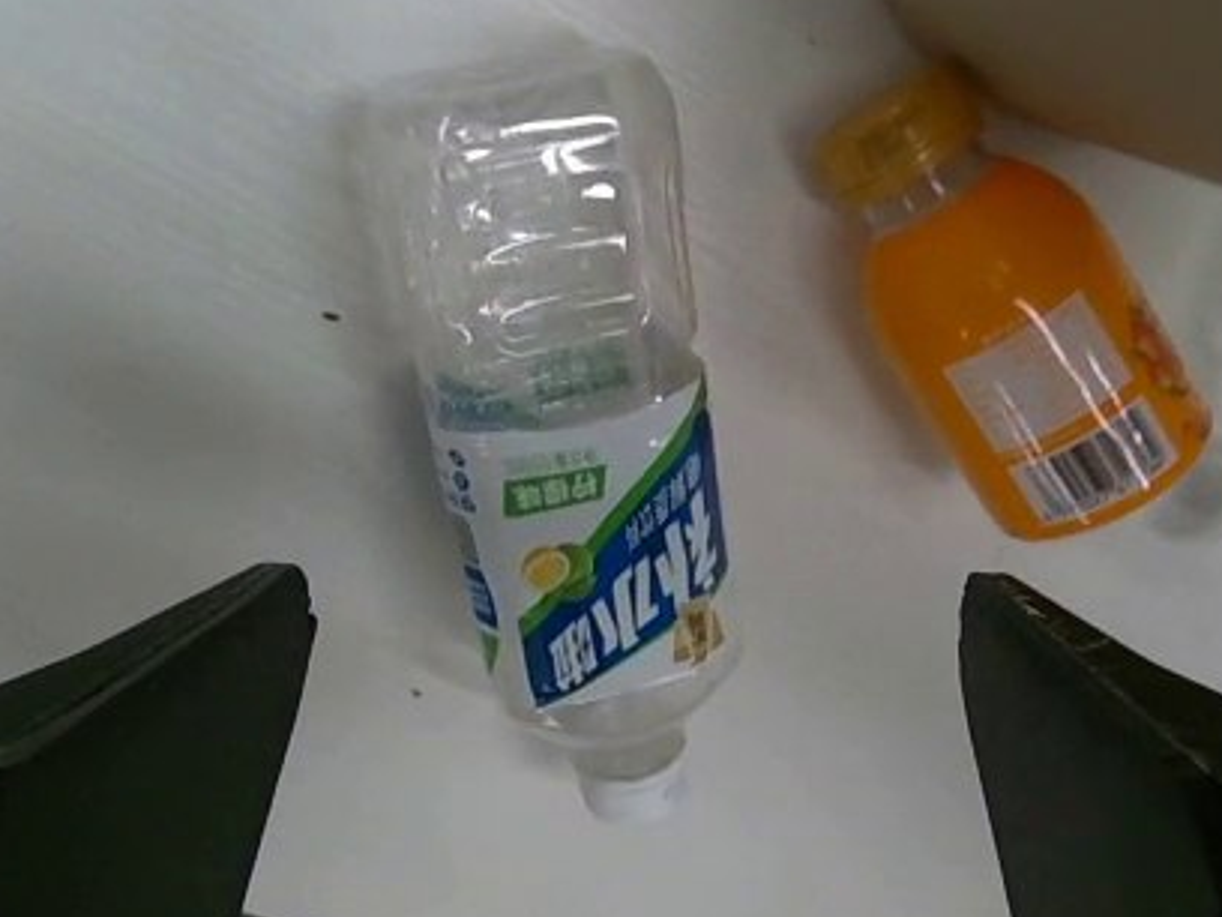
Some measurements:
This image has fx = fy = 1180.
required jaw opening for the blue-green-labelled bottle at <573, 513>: 6.1cm
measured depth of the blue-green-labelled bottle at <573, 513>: 25.7cm
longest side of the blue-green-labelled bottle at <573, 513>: 19.6cm
